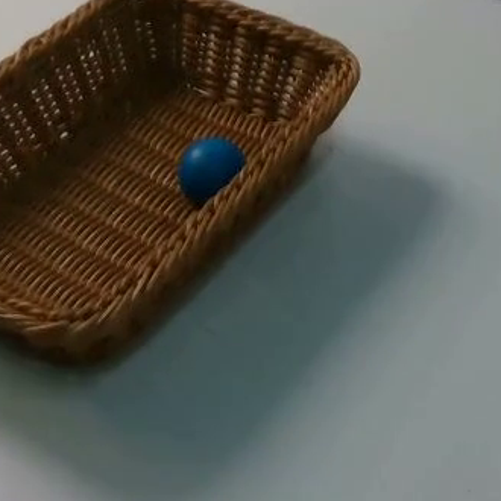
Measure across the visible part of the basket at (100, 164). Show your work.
Real size ≈ 18.6 cm
Opposite edges: (13, 55), (213, 258)
Size in the image = √((213 - 13)² + (258 - 55)²) = 285 px
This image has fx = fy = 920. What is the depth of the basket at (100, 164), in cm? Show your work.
Distance from the camera = focal length · real size / size in the image = 920 · 18.6 / 285 = 60.0 cm
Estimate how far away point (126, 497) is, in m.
0.460
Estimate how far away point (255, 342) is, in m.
0.524
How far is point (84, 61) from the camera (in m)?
0.627
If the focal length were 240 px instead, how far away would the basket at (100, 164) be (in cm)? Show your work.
Distance from the camera = focal length · real size / size in the image = 240 · 18.6 / 285 = 15.7 cm
